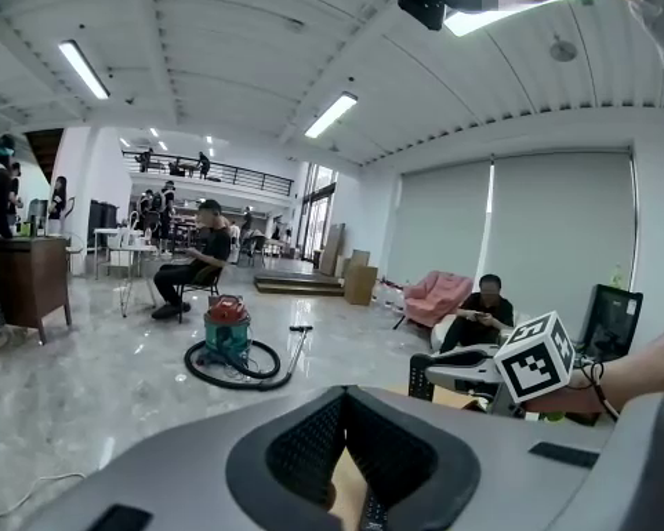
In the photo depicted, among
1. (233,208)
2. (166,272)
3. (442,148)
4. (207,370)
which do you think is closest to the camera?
(207,370)

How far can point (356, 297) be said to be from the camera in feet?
12.016

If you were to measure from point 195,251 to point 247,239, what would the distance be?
2.449 m

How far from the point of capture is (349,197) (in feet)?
16.211

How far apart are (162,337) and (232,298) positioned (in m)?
0.786

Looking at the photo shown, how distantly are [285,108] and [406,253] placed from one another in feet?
9.936

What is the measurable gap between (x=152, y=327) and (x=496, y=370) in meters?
2.278

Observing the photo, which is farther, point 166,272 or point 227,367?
point 166,272

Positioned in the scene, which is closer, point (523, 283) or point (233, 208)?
point (523, 283)

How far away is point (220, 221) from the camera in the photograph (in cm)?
192.4

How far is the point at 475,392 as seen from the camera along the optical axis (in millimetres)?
203

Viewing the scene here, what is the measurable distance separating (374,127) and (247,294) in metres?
3.268

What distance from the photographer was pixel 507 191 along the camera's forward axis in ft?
6.944

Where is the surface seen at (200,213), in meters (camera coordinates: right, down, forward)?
(-1.257, -0.523, 1.826)

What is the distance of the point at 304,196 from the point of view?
622.5cm

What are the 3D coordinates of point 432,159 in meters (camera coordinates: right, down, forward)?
(1.571, -1.720, 2.957)

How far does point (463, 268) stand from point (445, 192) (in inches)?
49.00

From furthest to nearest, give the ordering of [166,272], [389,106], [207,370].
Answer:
[389,106] > [166,272] > [207,370]

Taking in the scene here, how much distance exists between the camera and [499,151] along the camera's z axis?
212.5 cm

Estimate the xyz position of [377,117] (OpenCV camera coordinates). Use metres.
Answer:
(0.630, -2.146, 2.672)

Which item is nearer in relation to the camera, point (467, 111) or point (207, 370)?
point (207, 370)

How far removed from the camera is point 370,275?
367.7 centimetres

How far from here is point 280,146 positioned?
3689mm
